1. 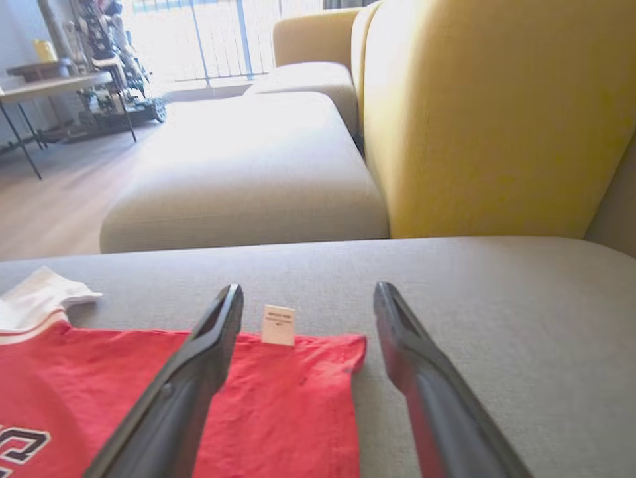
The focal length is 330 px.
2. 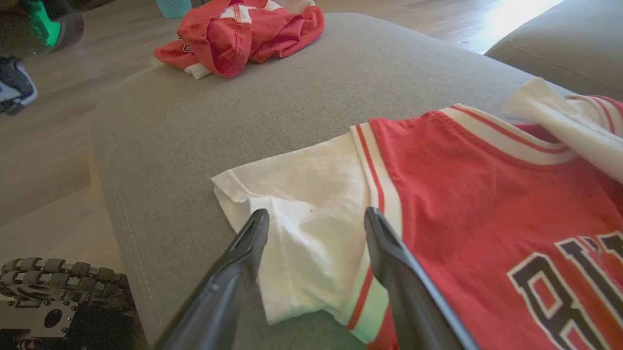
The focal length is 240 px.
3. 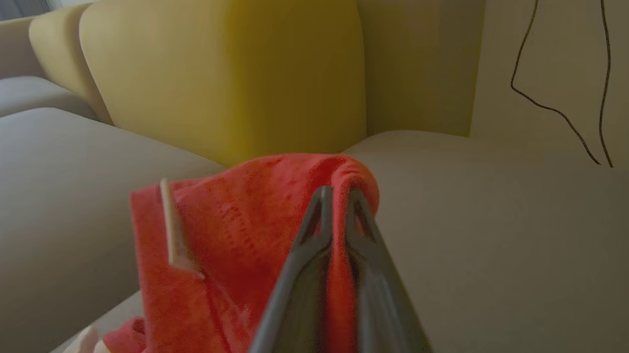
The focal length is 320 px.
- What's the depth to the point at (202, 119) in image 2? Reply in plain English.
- The point at (202, 119) in image 2 sits 0.28 m from the camera.
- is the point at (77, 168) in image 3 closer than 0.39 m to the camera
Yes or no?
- no
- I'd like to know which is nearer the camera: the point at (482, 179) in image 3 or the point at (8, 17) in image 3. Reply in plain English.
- Looking at the point at (482, 179) in image 3 and the point at (8, 17) in image 3, what sits nearer the lens is the point at (482, 179) in image 3.
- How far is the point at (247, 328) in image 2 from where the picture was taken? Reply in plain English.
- The camera is separated from the point at (247, 328) in image 2 by 0.15 m.
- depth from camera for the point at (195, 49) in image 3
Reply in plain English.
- The range from the camera to the point at (195, 49) in image 3 is 0.62 m.
